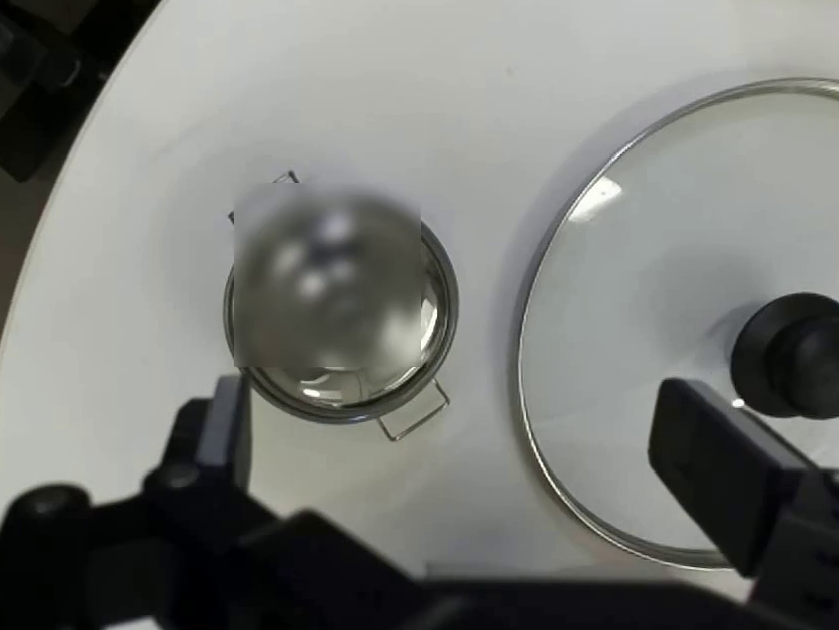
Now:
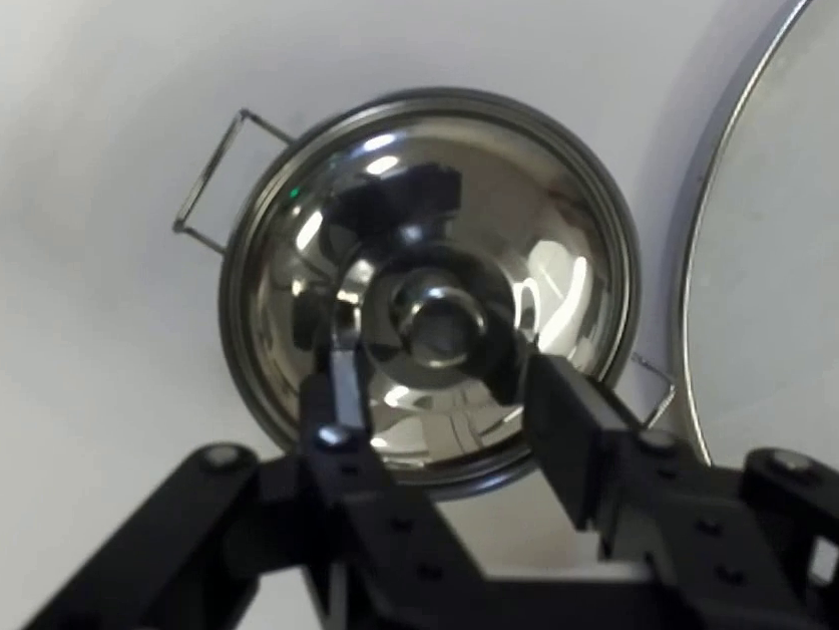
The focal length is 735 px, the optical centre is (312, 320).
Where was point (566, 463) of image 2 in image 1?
on the gripper
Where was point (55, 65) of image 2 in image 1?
[176, 127]
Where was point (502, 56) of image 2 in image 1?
[438, 170]
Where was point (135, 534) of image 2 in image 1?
on the gripper
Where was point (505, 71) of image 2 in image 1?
[439, 179]
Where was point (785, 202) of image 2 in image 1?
[586, 281]
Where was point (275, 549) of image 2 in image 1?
on the gripper
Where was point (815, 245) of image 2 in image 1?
[600, 310]
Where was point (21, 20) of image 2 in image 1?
[161, 97]
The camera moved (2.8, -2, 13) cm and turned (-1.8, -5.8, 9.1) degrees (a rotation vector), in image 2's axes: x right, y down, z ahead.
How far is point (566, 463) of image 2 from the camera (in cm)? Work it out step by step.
In image 1: it moves with the camera, so can't triangulate
Estimated depth ~ 14.8 cm
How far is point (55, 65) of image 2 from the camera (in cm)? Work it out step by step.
In image 1: (176, 127)
Lens distortion: small
Corrected for the turn = (176, 127) rotated by (1.8, 5.8, -9.1) degrees = (220, 123)
Shift in x = 220 - 55 = 165 px
Pixels from centre = 220 - 312 = -92 px
Depth = (focal length * move right - pixels from centre * move ahead) / shift = (735 * 2.8 - (-92) * 13) / 165 = (2058 - (-1196)) / 165 = 3254 / 165 = 19.7 cm
